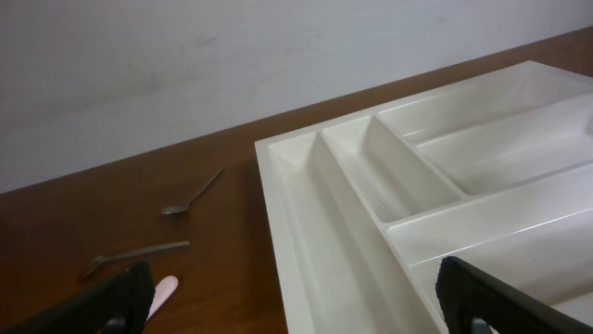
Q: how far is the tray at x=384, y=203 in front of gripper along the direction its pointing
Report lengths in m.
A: 0.224m
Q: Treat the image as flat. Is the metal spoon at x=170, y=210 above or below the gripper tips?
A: Above
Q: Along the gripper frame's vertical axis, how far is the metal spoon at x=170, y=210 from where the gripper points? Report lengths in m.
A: Down by 0.167m
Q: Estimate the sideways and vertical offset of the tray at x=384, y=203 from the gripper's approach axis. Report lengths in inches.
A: Right by 3.9in, down by 4.7in
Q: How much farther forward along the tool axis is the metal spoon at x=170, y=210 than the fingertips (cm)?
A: 28.2cm
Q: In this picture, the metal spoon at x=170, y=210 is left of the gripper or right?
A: Left
